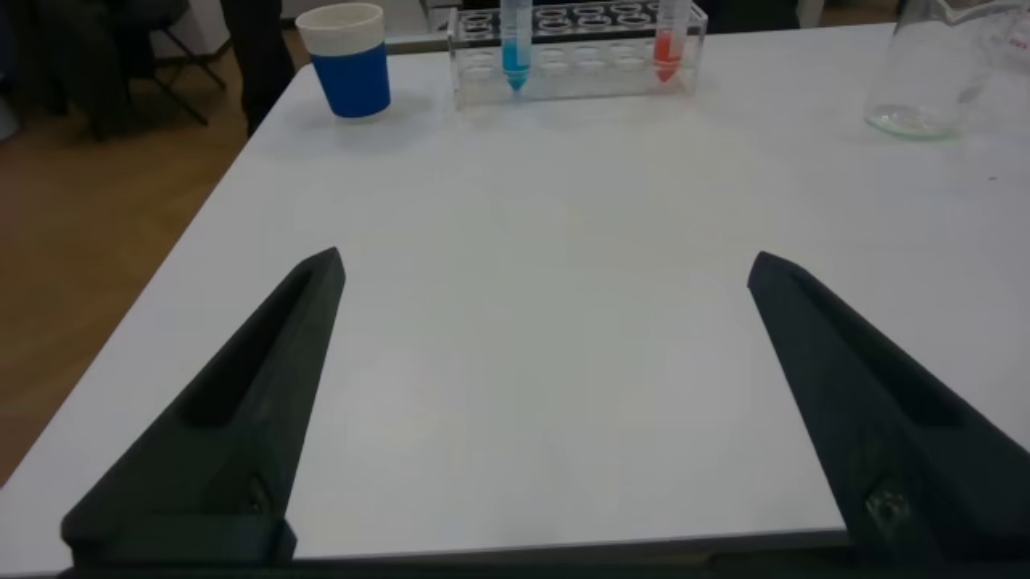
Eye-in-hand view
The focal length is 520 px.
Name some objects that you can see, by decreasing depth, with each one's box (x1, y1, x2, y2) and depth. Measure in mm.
1. tube with blue liquid: [501, 0, 533, 92]; 497 mm
2. tube with red liquid: [653, 0, 692, 82]; 485 mm
3. blue and white paper cup: [296, 3, 391, 119]; 447 mm
4. clear glass beaker: [864, 0, 1027, 138]; 385 mm

